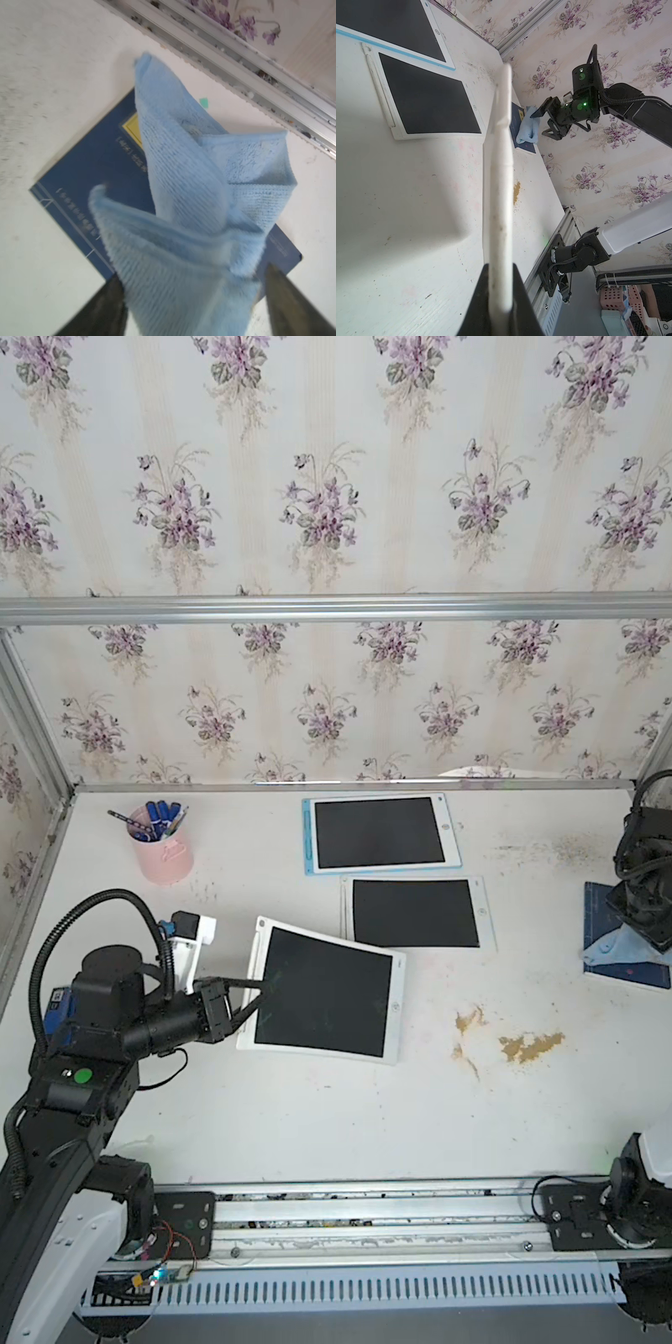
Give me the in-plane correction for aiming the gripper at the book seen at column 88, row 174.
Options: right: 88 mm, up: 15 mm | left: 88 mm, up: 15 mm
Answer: left: 88 mm, up: 15 mm
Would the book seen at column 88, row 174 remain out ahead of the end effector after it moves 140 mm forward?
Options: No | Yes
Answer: No
